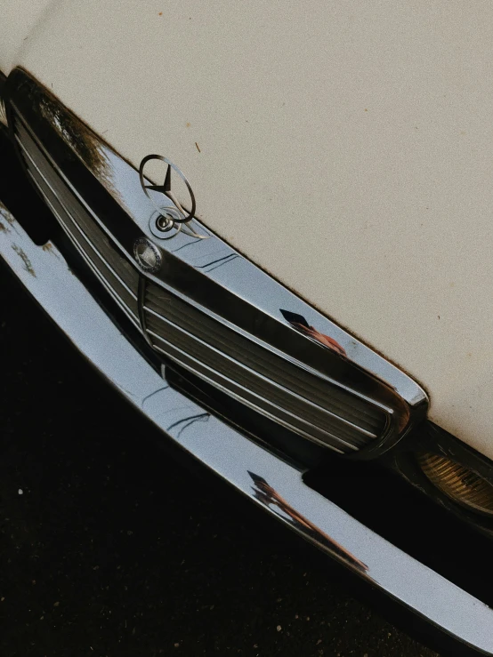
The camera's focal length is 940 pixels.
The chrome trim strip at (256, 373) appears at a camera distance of 118 cm.
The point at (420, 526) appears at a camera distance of 124 cm.
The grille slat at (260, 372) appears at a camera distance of 118 cm.
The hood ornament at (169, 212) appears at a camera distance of 116 cm.
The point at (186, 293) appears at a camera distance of 116 cm.
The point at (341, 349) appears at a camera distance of 111 cm.
